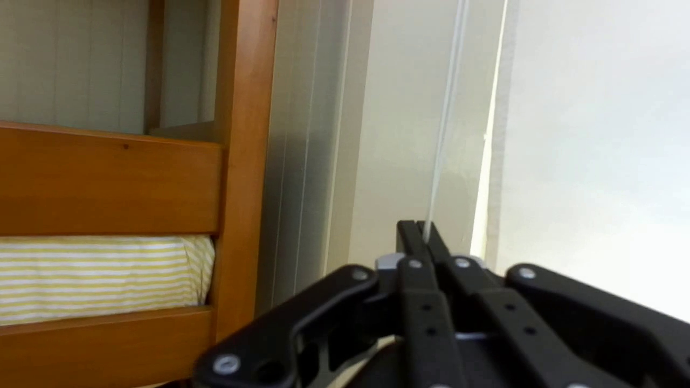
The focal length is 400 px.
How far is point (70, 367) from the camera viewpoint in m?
0.366

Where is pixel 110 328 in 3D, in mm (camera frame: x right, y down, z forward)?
(-228, 127, 379)

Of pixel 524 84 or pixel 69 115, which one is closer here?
pixel 524 84

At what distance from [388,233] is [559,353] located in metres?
0.261

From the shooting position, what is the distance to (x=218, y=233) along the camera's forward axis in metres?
0.422

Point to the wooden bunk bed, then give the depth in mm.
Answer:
[243, 135], 408 mm

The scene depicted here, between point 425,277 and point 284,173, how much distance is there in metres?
0.496

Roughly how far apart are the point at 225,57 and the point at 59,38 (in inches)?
47.84

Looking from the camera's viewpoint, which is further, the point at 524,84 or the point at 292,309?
the point at 524,84

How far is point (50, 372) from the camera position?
0.359 meters

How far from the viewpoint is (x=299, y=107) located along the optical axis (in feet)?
1.836

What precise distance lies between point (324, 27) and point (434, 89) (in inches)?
10.09

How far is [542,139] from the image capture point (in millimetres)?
239

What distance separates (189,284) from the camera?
0.425 m

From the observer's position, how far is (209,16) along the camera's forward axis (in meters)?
1.443

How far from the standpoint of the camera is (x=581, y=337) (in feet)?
0.354

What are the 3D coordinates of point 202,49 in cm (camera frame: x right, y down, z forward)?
(-54.3, -55.0, 148.2)

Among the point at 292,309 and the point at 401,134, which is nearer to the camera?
the point at 292,309

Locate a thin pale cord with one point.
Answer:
(446, 103)
